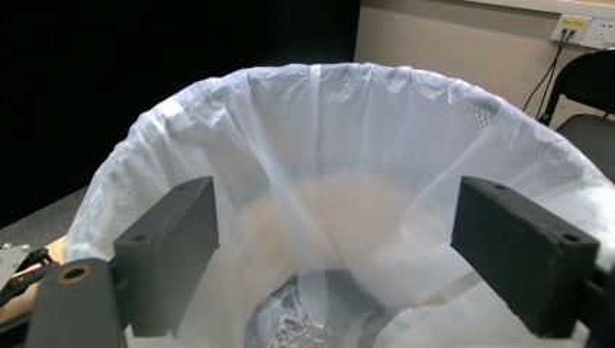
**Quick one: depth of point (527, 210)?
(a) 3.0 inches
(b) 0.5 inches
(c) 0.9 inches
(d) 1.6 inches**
a

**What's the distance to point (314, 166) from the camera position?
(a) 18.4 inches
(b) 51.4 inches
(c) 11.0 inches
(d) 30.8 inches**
c

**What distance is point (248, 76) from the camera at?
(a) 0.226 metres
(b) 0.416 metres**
a

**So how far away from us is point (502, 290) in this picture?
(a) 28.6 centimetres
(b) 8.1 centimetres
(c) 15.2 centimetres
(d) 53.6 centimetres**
b

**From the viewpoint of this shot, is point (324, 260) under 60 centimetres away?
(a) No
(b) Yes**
b

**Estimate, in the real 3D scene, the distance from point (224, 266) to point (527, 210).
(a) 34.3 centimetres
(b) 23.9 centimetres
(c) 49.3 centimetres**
b

